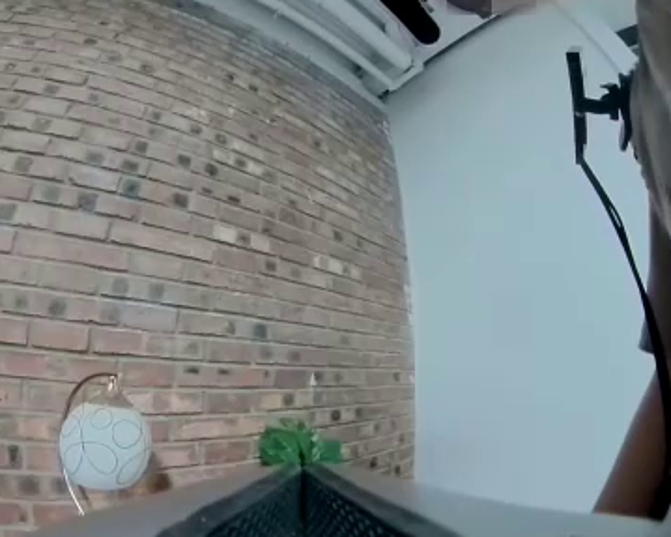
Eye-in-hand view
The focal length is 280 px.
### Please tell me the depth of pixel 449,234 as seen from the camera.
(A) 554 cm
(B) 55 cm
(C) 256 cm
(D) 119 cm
D

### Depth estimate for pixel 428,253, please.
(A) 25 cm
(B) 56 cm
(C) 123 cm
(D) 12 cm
C

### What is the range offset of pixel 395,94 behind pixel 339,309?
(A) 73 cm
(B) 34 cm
A

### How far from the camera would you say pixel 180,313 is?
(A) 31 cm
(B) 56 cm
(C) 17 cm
B

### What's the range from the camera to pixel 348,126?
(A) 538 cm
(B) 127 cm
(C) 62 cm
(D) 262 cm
B

